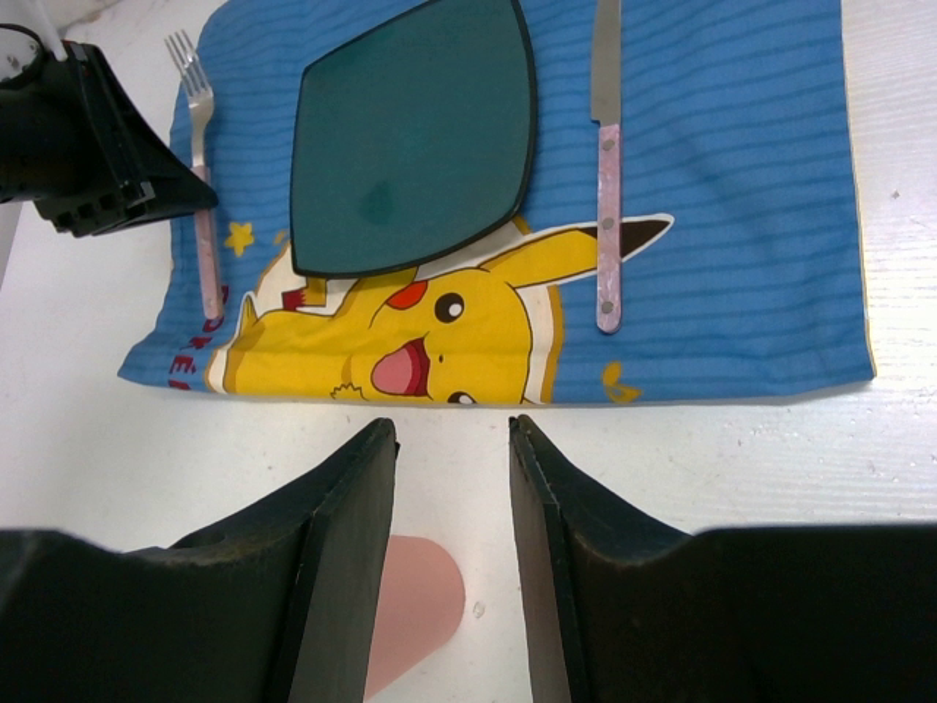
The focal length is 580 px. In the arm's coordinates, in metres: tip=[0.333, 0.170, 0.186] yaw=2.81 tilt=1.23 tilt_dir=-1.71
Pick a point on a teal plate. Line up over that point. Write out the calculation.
Teal plate: at (417, 113)
Going straight down, the gripper lands at: (618, 481)
Gap right in the picture ≈ -0.098 m
Gap up in the picture ≈ 0.234 m
Picture right, in the arm's axes = (cos(yaw), sin(yaw)) = (cos(2.81), sin(2.81)) = (-0.946, 0.326)
Picture up, in the arm's axes = (-sin(yaw), cos(yaw)) = (-0.326, -0.946)
Move = gap right · picture right + gap up · picture up = -0.098 · (-0.946, 0.326) + 0.234 · (-0.326, -0.946) = (0.016, -0.253) m
Goal = tip + move = (0.333, 0.170) + (0.016, -0.253) = (0.349, -0.083) m
Distance to move = √(0.016² + (-0.253)²) = 0.254 m
Lined up to begin with (within 0.02 m)? 0.254 ≥ 0.02, so no
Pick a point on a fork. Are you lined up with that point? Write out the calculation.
Fork: at (199, 94)
Going straight down, the gripper lands at: (618, 481)
Gap right in the picture ≈ -0.290 m
Gap up in the picture ≈ 0.314 m
Picture right, in the arm's axes = (cos(yaw), sin(yaw)) = (cos(2.81), sin(2.81)) = (-0.946, 0.326)
Picture up, in the arm's axes = (-sin(yaw), cos(yaw)) = (-0.326, -0.946)
Move = gap right · picture right + gap up · picture up = -0.290 · (-0.946, 0.326) + 0.314 · (-0.326, -0.946) = (0.172, -0.392) m
Goal = tip + move = (0.333, 0.170) + (0.172, -0.392) = (0.505, -0.222) m
Distance to move = √(0.172² + (-0.392)²) = 0.428 m
Lined up (within 0.02 m)? 0.428 ≥ 0.02, so no
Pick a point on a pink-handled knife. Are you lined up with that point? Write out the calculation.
Pink-handled knife: at (606, 37)
Going straight down, the gripper lands at: (618, 481)
Gap right in the picture ≈ 0.023 m (as if seen from straight overhead; perspective puts the point's pixel left of the landing spot)
Gap up in the picture ≈ 0.244 m
Picture right, in the arm's axes = (cos(yaw), sin(yaw)) = (cos(2.81), sin(2.81)) = (-0.946, 0.326)
Picture up, in the arm's axes = (-sin(yaw), cos(yaw)) = (-0.326, -0.946)
Move = gap right · picture right + gap up · picture up = 0.023 · (-0.946, 0.326) + 0.244 · (-0.326, -0.946) = (-0.101, -0.223) m
Goal = tip + move = (0.333, 0.170) + (-0.101, -0.223) = (0.232, -0.053) m
Distance to move = √((-0.101)² + (-0.223)²) = 0.245 m
Lined up (within 0.02 m)? 0.245 ≥ 0.02, so no
